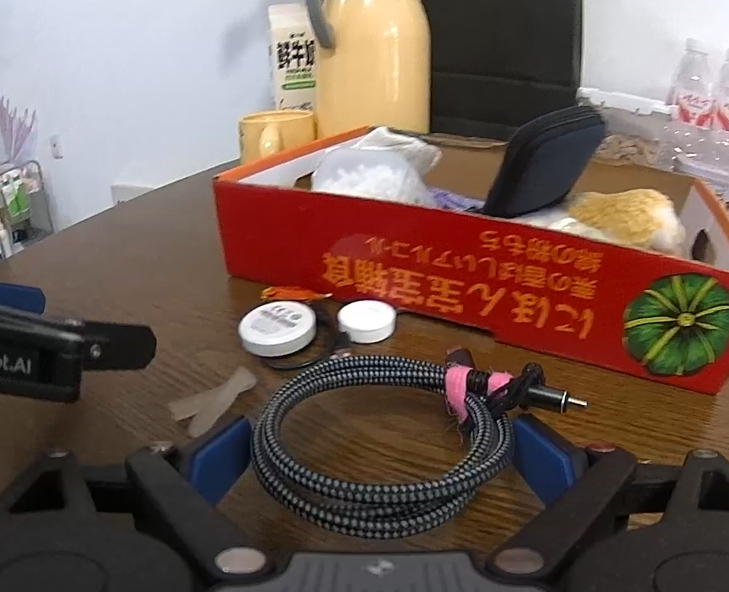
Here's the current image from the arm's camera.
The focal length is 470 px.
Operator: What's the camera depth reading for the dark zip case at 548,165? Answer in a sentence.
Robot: Along the camera's viewing axis, the dark zip case at 548,165 is 24.8 cm out.
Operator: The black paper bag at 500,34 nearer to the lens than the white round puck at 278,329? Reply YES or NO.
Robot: NO
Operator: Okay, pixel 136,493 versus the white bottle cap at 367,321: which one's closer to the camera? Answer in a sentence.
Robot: Depth-wise, of pixel 136,493 and the white bottle cap at 367,321, the nearer is pixel 136,493.
